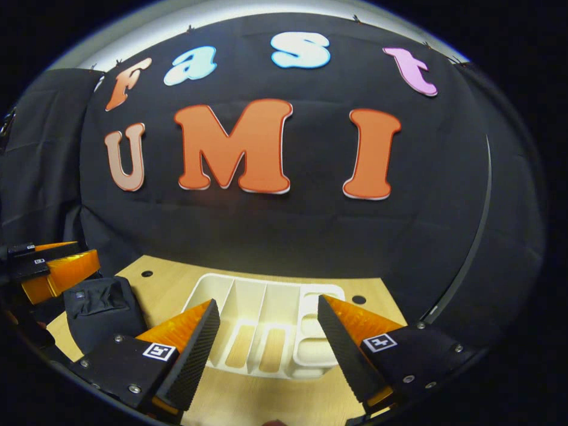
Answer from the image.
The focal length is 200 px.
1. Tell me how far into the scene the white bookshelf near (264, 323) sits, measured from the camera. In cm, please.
It's about 45.0 centimetres away.
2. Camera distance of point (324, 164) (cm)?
Approximately 50.1 centimetres.
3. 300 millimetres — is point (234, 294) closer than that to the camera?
No.
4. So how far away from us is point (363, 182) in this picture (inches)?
It's 20.2 inches away.
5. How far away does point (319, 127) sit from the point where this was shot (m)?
0.456 metres.
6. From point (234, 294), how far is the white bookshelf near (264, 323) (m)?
0.133 metres
